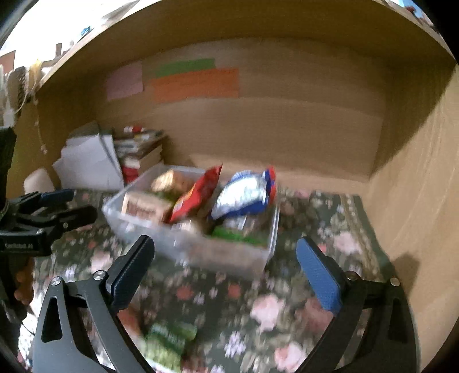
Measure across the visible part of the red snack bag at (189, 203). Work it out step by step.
True size ~ 11.4 cm
Edges: (170, 223), (220, 171)
Size in the image = sqrt((220 - 170)**2 + (223 - 171)**2) = 72 px
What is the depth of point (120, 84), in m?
0.352
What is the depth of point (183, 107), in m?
0.358
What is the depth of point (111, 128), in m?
0.437
